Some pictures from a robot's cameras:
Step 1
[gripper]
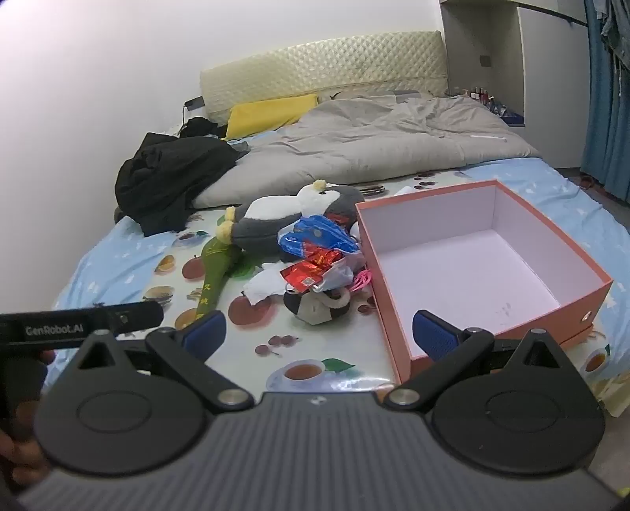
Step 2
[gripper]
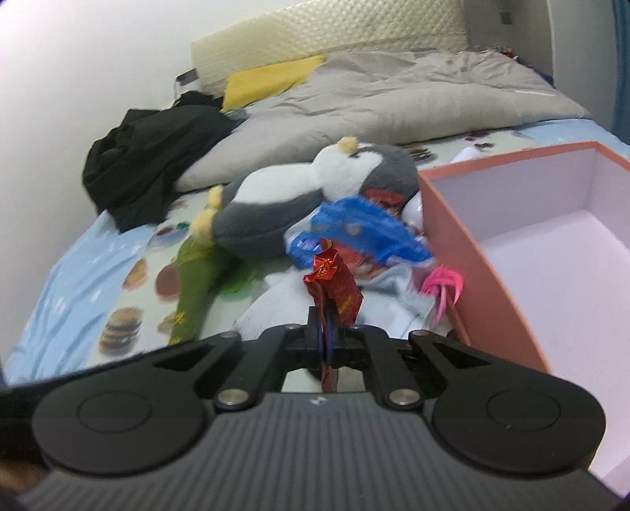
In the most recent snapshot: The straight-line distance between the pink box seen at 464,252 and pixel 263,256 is 25.7 cm.
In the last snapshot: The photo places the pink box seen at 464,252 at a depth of 20.8 cm.
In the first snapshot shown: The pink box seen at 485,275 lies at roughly 46.6 cm from the camera.
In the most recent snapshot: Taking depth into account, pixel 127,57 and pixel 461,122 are 227.9 cm apart.
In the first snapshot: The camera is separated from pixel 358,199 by 62.7 cm.
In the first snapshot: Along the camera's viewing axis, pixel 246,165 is 104.2 cm out.
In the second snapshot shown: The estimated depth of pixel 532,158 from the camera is 27.8 cm.
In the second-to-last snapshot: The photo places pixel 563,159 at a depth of 163.1 cm.
